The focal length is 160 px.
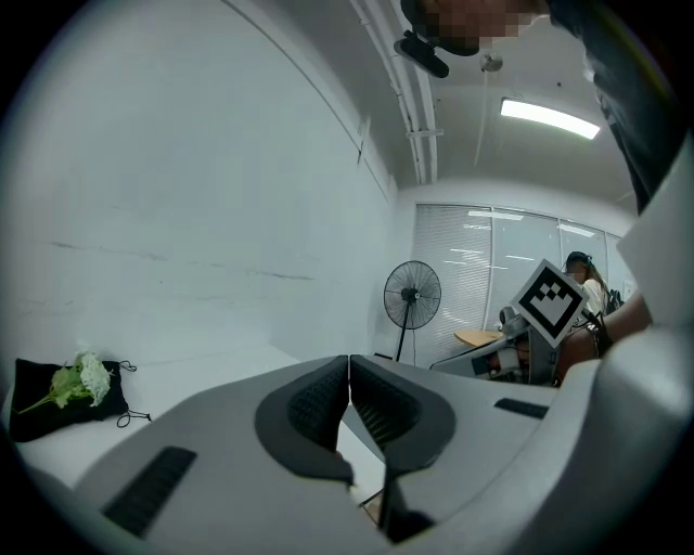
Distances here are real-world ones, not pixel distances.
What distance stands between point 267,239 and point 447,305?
2.296 metres

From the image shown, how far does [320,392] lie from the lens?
7.7cm

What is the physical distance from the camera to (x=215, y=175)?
0.388m

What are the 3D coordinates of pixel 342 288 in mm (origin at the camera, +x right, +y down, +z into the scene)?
(-43, 91, 1203)

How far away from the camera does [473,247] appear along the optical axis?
192.8cm

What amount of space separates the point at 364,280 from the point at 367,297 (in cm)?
21.3

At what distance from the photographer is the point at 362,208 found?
137.7 cm

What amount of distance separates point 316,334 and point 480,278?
2.216m

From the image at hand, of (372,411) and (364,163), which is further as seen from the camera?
(364,163)

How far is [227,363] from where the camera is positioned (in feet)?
1.398

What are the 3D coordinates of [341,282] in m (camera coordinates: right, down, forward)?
(-0.050, 0.042, 1.176)

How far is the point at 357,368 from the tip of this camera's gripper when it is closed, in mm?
15

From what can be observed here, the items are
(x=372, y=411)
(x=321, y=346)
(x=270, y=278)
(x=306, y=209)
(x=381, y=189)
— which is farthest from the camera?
(x=381, y=189)

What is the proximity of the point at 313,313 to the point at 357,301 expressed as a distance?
2.010 ft

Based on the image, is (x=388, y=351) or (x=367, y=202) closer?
(x=367, y=202)

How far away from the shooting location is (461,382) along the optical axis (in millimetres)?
64

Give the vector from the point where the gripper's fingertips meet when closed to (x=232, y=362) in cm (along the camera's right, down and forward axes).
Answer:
(-39.3, 23.4, 33.3)

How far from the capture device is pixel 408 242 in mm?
2332

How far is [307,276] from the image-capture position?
856 millimetres

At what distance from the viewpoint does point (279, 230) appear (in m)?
0.660

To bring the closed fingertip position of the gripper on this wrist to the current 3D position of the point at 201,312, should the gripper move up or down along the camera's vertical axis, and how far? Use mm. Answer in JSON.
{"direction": "down", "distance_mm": 61}

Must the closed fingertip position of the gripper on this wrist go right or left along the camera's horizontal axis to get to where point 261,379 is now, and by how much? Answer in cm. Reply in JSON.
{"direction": "left", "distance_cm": 5.3}

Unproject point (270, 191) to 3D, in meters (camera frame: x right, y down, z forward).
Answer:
(-0.316, -0.350, 0.589)

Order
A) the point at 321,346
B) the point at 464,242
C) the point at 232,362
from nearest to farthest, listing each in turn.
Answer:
the point at 232,362, the point at 321,346, the point at 464,242

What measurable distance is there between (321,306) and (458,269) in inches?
78.38

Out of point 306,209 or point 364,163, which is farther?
point 364,163

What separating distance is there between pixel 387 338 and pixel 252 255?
214.4cm
